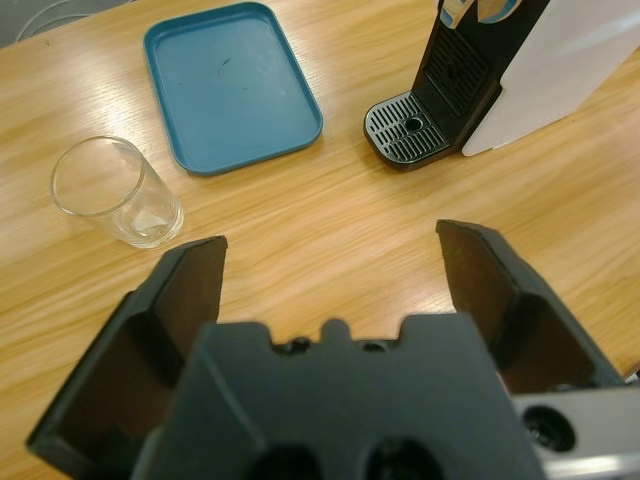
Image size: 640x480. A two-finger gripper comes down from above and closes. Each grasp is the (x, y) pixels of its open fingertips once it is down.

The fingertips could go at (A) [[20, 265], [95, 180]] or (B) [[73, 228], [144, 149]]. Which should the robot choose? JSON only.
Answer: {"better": "B", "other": "finger_hits_object"}

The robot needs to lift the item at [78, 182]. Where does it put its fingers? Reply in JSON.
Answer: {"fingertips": [[72, 227], [153, 154]]}

